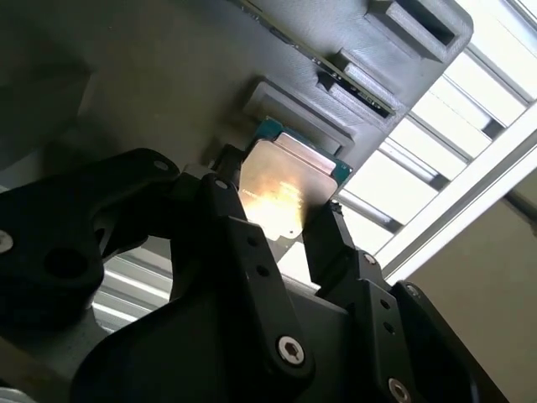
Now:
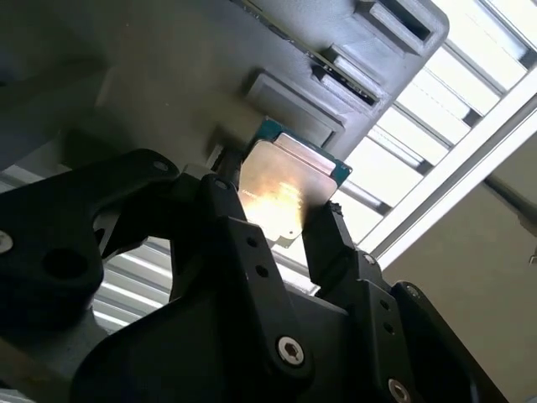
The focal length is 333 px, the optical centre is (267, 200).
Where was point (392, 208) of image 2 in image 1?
[403, 226]
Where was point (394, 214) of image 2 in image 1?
[406, 232]
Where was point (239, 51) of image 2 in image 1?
[237, 57]
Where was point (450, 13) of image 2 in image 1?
[475, 14]
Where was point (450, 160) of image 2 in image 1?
[469, 175]
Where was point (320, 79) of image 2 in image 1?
[327, 88]
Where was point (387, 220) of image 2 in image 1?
[398, 238]
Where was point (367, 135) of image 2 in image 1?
[378, 148]
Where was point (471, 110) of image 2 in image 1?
[492, 120]
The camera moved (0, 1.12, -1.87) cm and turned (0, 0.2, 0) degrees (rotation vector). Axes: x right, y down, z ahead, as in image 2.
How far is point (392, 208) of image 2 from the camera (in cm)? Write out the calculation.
In image 1: (403, 226)
Lens distortion: small
With the camera's turn undone = (403, 226) rotated by (0, -0.2, 0) degrees = (402, 226)
Shift in y = 226 - 208 = 18 px
Pixels from centre = 226 - 200 = 26 px
Depth = (focal length * move down - pixels from centre * move ahead) / shift = (333 * 1.12 - 26 * (-1.87)) / 18 = (372.96 - (-48.62)) / 18 = 421.58 / 18 = 23.4 cm
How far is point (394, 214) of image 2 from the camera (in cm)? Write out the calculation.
In image 1: (406, 232)
Lens distortion: small
With the camera's turn undone = (406, 232) rotated by (0, -0.2, 0) degrees = (405, 232)
Shift in y = 232 - 214 = 18 px
Pixels from centre = 232 - 200 = 32 px
Depth = (focal length * move down - pixels from centre * move ahead) / shift = (333 * 1.12 - 32 * (-1.87)) / 18 = (372.96 - (-59.84)) / 18 = 432.8 / 18 = 24.0 cm
